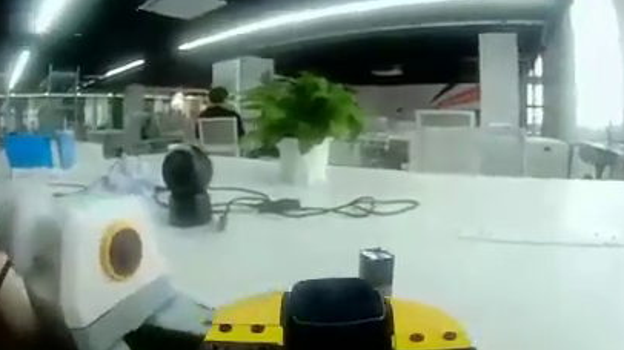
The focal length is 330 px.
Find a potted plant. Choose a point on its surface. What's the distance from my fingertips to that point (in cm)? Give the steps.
Where the fingertips would meet: pixel (377, 276), depth ≈ 12.8 cm
Potted plant: pixel (302, 112), depth ≈ 85.4 cm
Forward = object depth - fingertip depth = 85.4 - 12.8 = 72.6 cm
Right of the fingertips ≈ -13.9 cm
Down from the fingertips ≈ -13.7 cm
Total distance = √(forward² + right² + down²) = √(72.6² + (-13.9)² + (-13.7)²) = 75.2 cm
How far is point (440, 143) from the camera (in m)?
1.585
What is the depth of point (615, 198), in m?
0.597
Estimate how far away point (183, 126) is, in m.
4.609
